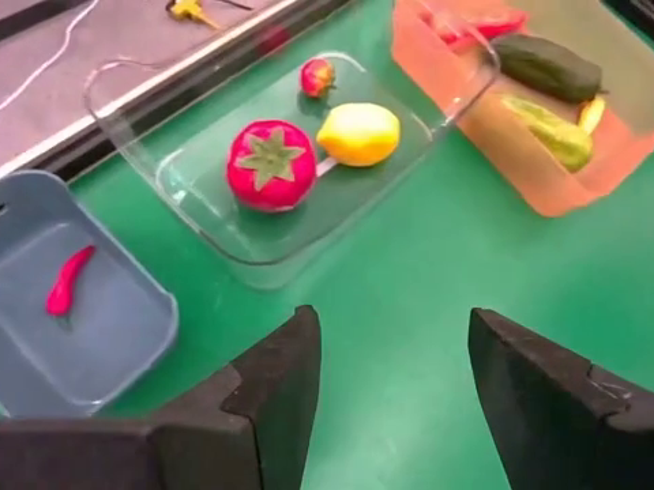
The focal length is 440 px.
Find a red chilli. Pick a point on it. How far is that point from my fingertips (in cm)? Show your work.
Where the fingertips would meet: pixel (397, 326), depth ~ 11.0 cm
Red chilli: pixel (67, 278), depth ~ 30.7 cm
Ahead = object depth - fingertip depth = 30.7 - 11.0 = 19.7 cm
Right of the fingertips ~ -21.3 cm
Down from the fingertips ~ 0.1 cm
Total distance = sqrt(ahead**2 + right**2 + down**2) = sqrt(19.7**2 + (-21.3)**2 + 0.1**2) = 29.0 cm
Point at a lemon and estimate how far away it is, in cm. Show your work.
Location: (359, 134)
Edge pixels: (316, 134), (401, 134)
Size in pixels = 401 - 316 = 85 px
Real size ~ 7.0 cm
Depth = focal length * real size / size in pixels = 440 * 7.0 / 85 = 36.2 cm
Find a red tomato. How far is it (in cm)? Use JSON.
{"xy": [271, 162], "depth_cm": 30.5}
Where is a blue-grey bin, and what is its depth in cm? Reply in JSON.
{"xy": [45, 294], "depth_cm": 30.7}
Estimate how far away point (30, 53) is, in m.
1.324
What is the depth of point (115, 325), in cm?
30.8
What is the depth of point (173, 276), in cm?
33.3
